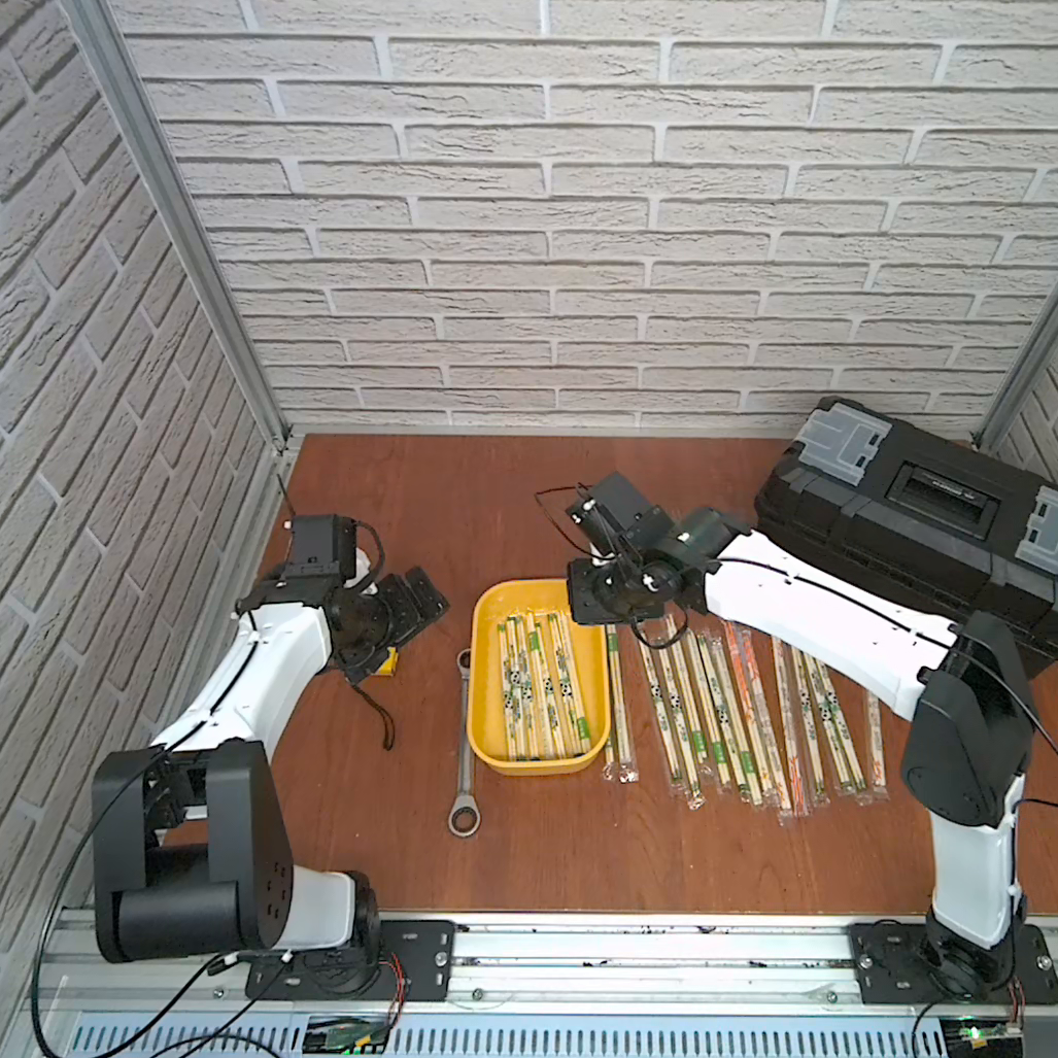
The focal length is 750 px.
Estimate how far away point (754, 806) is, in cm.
85.6
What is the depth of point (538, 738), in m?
0.903
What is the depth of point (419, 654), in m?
0.979
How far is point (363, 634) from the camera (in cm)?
75.0
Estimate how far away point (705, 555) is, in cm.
59.9
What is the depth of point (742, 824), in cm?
84.8
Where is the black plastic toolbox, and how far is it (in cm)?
(951, 523), 89.8 cm
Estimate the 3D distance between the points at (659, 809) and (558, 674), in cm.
20.4
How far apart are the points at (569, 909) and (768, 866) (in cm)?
22.1
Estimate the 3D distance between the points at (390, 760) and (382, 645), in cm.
18.6
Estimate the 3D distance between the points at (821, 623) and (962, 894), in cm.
28.6
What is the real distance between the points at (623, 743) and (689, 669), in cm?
13.2
